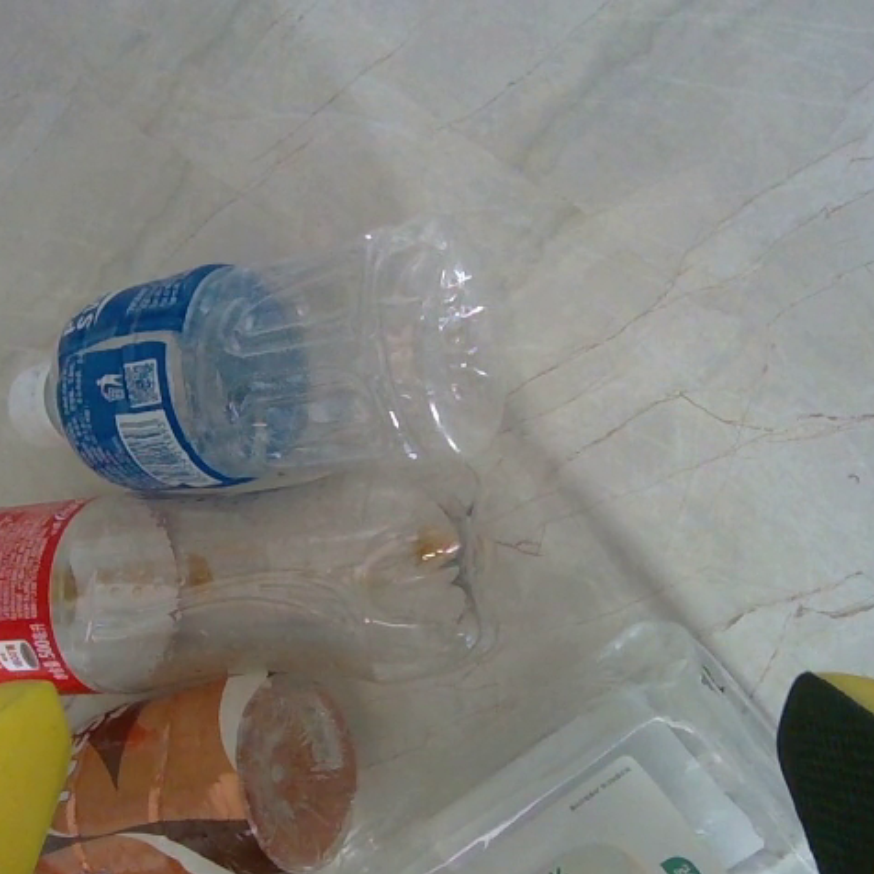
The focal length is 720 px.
Input: If you slide a sheet of paper up over the printed photo from its bottom edge, which of the brown-labelled bottle at (x=228, y=772) or the blue-labelled bottle at (x=256, y=368) gets hidden first?
(A) the blue-labelled bottle
(B) the brown-labelled bottle
Output: B
Input: Which side edge of the image is the blue-labelled bottle at (x=256, y=368) close to, right or left?
(A) right
(B) left
Output: B
